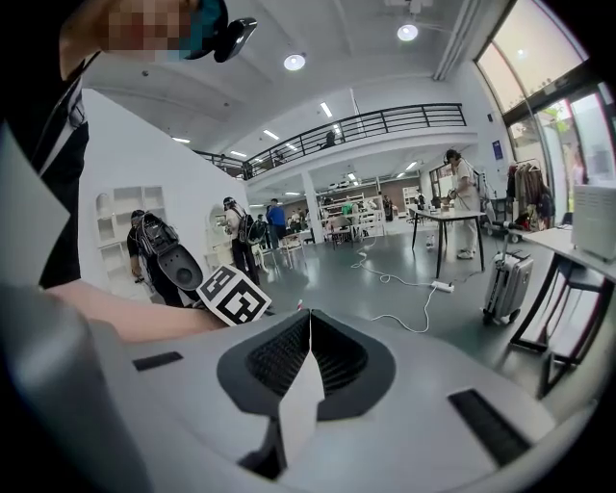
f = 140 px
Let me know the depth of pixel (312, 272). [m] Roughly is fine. 2.49 m
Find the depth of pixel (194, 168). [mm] 1919 mm
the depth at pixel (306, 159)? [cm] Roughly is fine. 392 cm
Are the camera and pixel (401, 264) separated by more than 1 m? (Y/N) Y
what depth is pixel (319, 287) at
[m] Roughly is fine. 1.96 m
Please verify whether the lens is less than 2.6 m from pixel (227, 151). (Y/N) N
